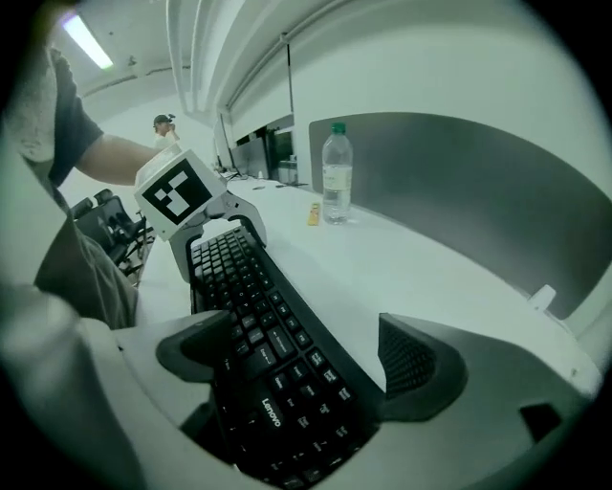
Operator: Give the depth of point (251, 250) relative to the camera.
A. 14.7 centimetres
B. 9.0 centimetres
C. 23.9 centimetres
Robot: C
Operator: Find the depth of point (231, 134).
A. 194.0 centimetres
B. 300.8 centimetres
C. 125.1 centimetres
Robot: A
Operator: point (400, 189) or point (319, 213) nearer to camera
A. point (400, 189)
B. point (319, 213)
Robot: A
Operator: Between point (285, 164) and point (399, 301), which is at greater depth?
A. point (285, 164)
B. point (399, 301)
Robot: A
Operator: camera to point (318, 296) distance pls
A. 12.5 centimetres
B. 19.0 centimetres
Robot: B
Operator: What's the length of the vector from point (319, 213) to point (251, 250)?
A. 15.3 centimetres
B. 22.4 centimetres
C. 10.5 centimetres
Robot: B
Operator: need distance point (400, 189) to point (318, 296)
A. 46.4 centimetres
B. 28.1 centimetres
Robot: B
